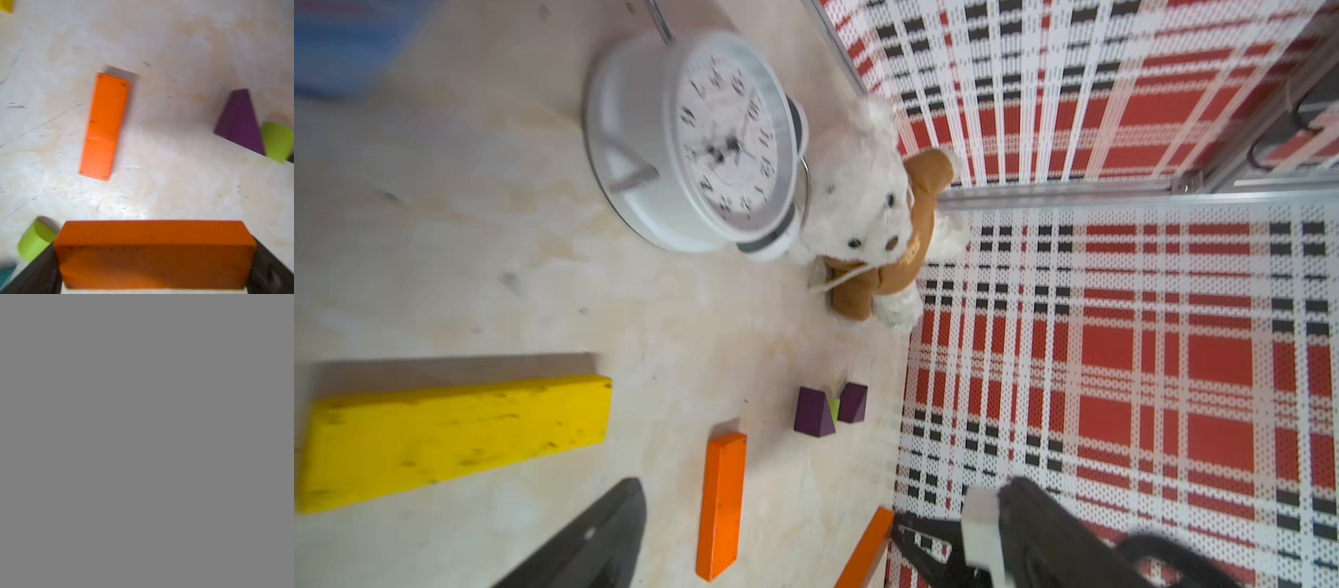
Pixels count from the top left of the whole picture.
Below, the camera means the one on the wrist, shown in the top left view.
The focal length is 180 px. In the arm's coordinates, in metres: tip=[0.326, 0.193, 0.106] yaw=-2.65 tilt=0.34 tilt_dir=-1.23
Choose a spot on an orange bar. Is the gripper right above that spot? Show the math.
Orange bar: pixel (152, 264)
Going straight down, the gripper lands at: (146, 250)
Error right in the image ~ 0.002 m
Error up in the image ~ 0.001 m
Image right, in the arm's axes = (cos(yaw), sin(yaw)) = (cos(-2.65), sin(-2.65)) = (-0.882, -0.472)
Image up, in the arm's axes = (-sin(yaw), cos(yaw)) = (0.472, -0.882)
Move = error right * image right + error up * image up = 0.002 * (-0.882, -0.472) + 0.001 * (0.472, -0.882) = (-0.001, -0.002) m
New position = tip + move = (0.326, 0.193) + (-0.001, -0.002) = (0.325, 0.191) m
Distance to move = sqrt((-0.001)**2 + (-0.002)**2) = 0.002 m
Lined up (within 0.02 m)? 0.002 < 0.02, so yes
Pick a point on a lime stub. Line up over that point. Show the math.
Lime stub: pixel (280, 142)
Going straight down, the gripper lands at: (146, 250)
Error right in the image ~ 0.131 m
Error up in the image ~ 0.045 m
Image right, in the arm's axes = (cos(yaw), sin(yaw)) = (cos(-2.65), sin(-2.65)) = (-0.882, -0.472)
Image up, in the arm's axes = (-sin(yaw), cos(yaw)) = (0.472, -0.882)
Move = error right * image right + error up * image up = 0.131 * (-0.882, -0.472) + 0.045 * (0.472, -0.882) = (-0.094, -0.102) m
New position = tip + move = (0.326, 0.193) + (-0.094, -0.102) = (0.232, 0.091) m
Distance to move = sqrt((-0.094)**2 + (-0.102)**2) = 0.139 m
Already lined up (within 0.02 m)? 0.139 >= 0.02, so no
